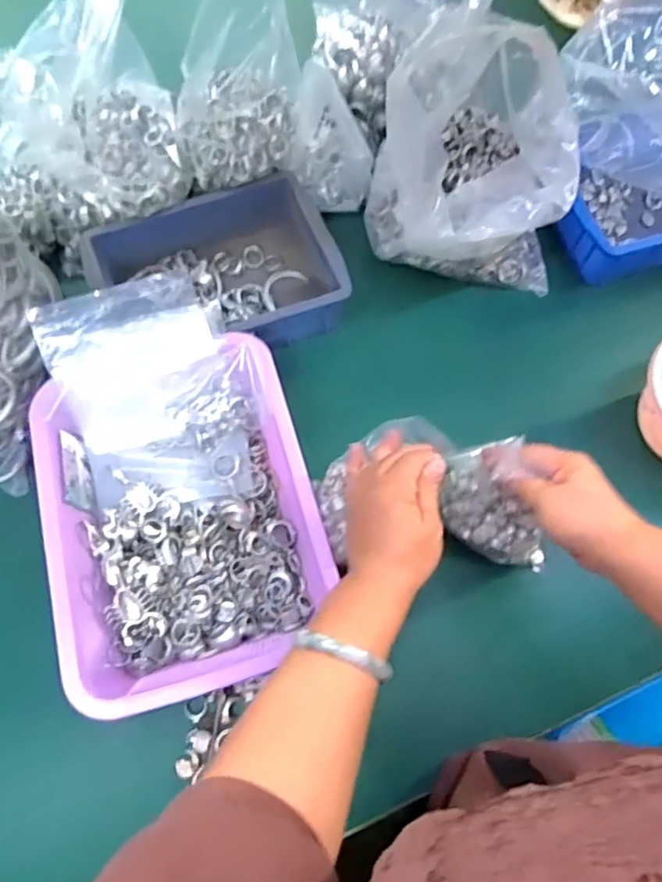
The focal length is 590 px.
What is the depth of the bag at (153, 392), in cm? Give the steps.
Endpoints: (120, 283), (200, 499)
Real span ≈ 21.6 cm
Apparent span = √((200 − 120)² + (499 − 283)²) = 230 px
Depth = focal length × real span ÷ apparent span = 590 × 21.6 ÷ 230 = 55.4 cm
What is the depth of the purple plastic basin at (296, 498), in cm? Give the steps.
Endpoints: (49, 380), (140, 714)
Real span ≈ 31.3 cm
Apparent span = √((140 − 49)² + (714 − 380)²) = 346 px
Depth = focal length × real span ÷ apparent span = 590 × 31.3 ÷ 346 = 53.4 cm
